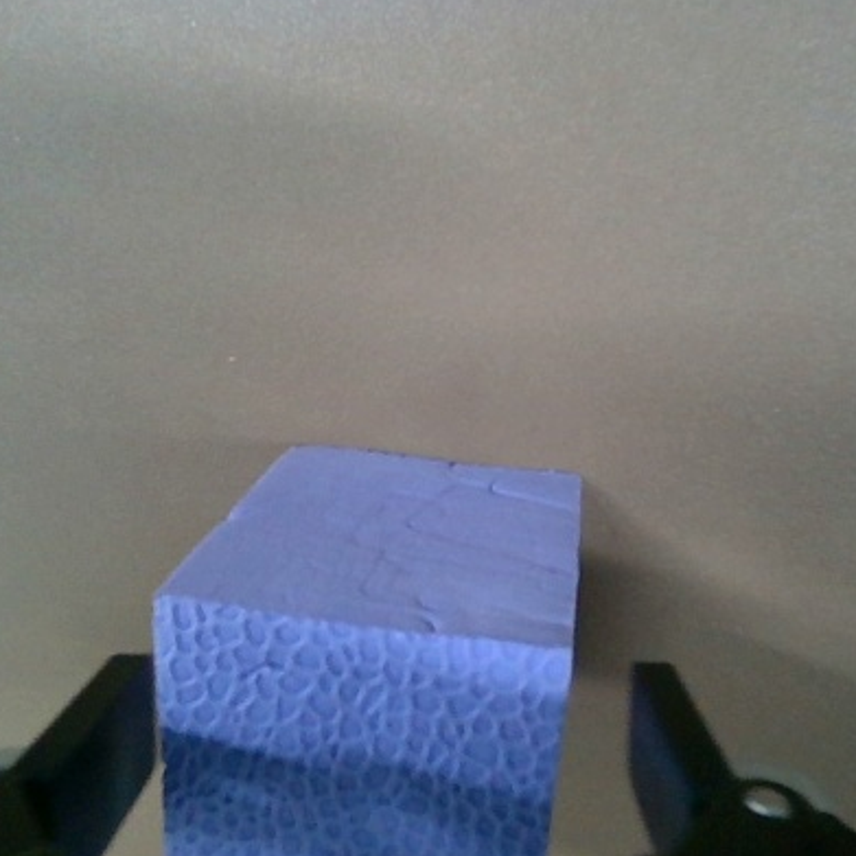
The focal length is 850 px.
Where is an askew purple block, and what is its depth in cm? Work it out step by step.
Pixel: (364, 633)
Endpoints: (158, 674), (570, 674)
Apparent size = 570 − 158 = 412 px
Physical size ≈ 5.8 cm
Distance from the camera = focal length × physical size / apparent size = 850 × 5.8 / 412 = 12.0 cm
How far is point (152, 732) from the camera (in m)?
0.150
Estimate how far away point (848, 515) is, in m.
0.163
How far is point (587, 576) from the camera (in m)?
0.174
